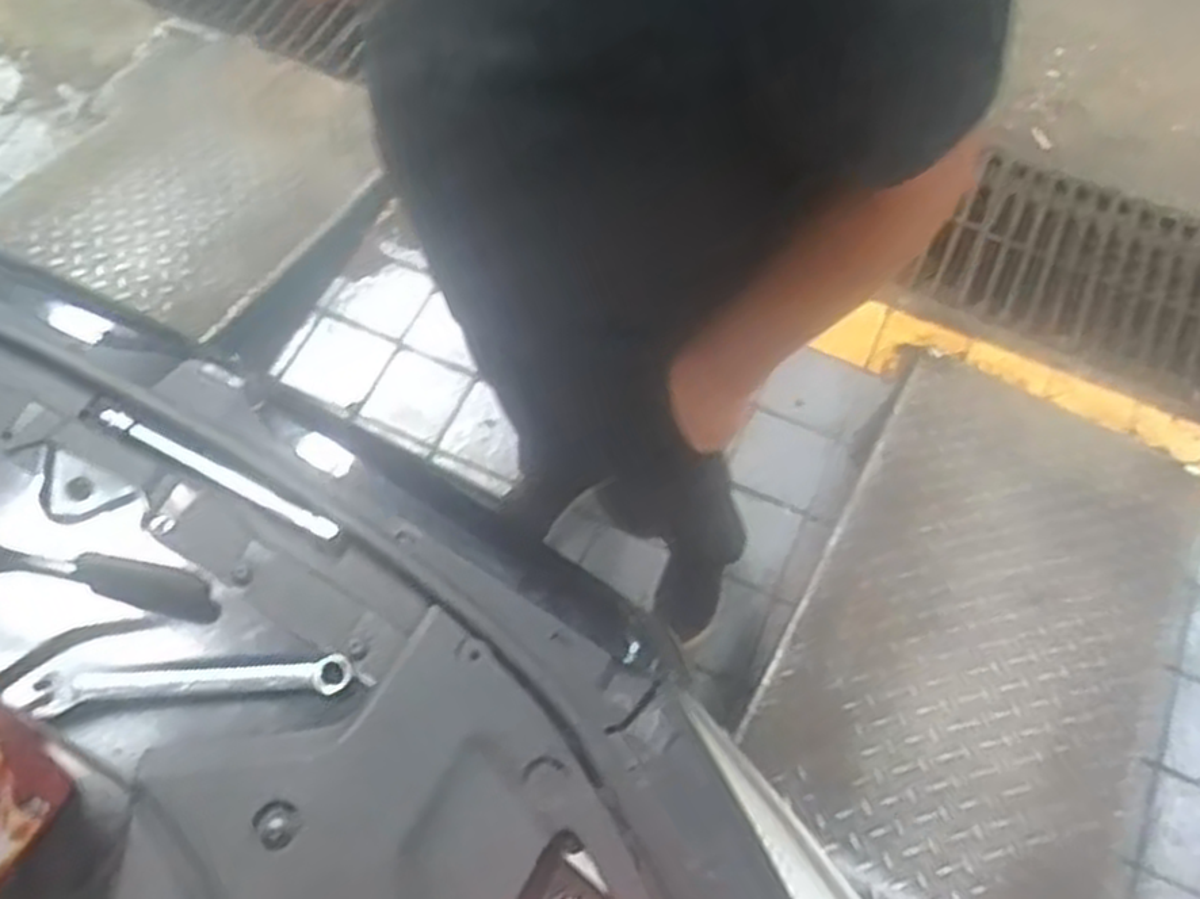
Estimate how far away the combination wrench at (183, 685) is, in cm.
71.2
